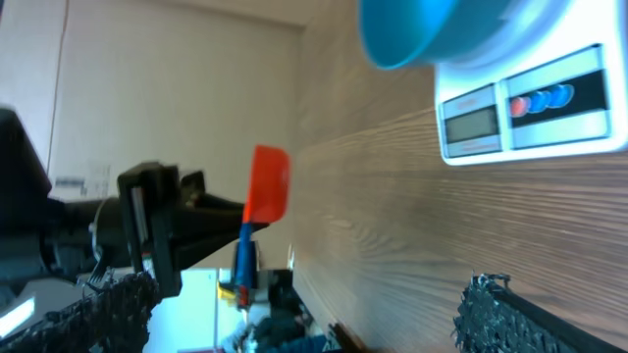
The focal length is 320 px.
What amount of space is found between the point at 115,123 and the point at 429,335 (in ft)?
3.247

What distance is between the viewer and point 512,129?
0.242m

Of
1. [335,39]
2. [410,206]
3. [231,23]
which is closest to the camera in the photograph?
[410,206]

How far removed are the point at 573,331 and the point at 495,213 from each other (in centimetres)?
23.8

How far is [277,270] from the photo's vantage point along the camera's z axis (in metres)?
1.006

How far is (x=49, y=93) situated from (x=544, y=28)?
1.169m

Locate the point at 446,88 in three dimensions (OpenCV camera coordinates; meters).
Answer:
(0.131, -0.083, 0.307)

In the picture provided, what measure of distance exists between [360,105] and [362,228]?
0.211m

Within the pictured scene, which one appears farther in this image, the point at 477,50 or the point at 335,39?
the point at 335,39

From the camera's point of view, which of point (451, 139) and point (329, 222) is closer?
point (451, 139)

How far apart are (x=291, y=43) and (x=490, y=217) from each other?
2.938 ft

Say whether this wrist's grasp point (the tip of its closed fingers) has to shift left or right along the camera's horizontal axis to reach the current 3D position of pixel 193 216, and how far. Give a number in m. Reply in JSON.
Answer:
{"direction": "left", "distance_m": 0.085}

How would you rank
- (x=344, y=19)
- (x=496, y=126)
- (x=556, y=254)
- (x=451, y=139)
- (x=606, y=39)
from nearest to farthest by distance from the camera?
1. (x=606, y=39)
2. (x=556, y=254)
3. (x=496, y=126)
4. (x=451, y=139)
5. (x=344, y=19)

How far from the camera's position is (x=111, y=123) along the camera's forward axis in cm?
94.5

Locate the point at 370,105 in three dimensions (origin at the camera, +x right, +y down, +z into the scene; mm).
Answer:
(96, -113, 518)

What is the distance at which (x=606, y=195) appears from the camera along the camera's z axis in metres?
0.196

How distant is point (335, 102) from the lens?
26.87 inches

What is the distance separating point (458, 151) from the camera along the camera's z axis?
29.8 centimetres

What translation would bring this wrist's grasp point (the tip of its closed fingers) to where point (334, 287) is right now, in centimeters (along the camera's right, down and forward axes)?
(4.6, 19.0, 54.0)

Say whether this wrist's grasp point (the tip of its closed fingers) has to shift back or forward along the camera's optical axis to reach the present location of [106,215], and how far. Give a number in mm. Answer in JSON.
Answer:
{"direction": "forward", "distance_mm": 132}

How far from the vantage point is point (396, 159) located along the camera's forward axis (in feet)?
1.415

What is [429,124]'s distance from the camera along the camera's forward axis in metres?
0.368

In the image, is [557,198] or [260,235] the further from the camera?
[260,235]

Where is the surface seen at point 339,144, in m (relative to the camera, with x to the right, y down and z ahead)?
(0.056, -0.061, 0.645)

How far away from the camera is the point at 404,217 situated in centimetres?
40.7

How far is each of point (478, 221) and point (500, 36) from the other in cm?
15.7

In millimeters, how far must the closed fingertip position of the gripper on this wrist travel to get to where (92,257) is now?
204
